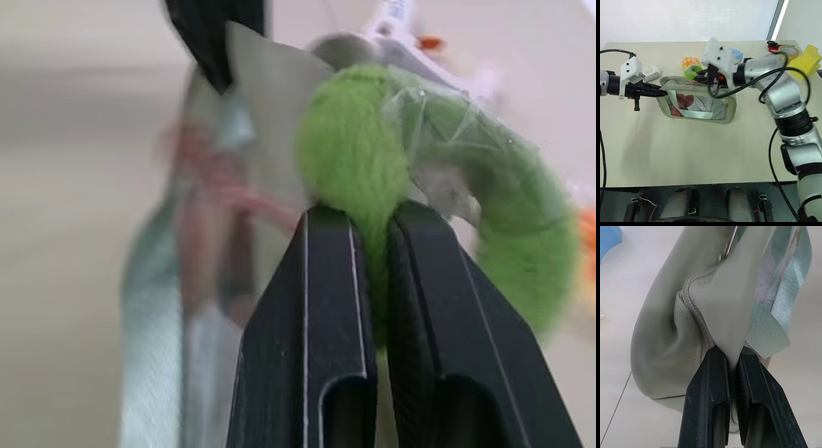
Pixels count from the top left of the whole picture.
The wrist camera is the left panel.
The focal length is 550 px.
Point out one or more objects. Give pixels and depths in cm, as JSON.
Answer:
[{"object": "keychain", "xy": [351, 144], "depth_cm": 8.9}]

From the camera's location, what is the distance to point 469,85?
473 mm

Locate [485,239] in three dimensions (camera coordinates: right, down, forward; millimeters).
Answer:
(37, 3, 106)

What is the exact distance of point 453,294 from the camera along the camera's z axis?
6.8 centimetres

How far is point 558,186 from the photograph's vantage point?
10.3cm

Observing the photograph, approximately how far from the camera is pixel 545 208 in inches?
3.96

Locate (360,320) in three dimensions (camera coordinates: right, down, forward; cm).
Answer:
(0.7, 1.1, 6.5)

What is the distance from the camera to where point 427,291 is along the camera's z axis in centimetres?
6.8

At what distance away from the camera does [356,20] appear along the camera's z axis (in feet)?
1.615

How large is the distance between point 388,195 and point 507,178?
0.103 ft

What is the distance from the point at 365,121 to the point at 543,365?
0.046 meters

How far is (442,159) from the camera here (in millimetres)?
103

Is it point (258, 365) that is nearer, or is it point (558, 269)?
point (258, 365)

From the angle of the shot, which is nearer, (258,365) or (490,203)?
(258,365)

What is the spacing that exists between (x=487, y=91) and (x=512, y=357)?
46.6 cm

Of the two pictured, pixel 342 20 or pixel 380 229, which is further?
pixel 342 20

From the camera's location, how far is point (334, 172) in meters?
0.088
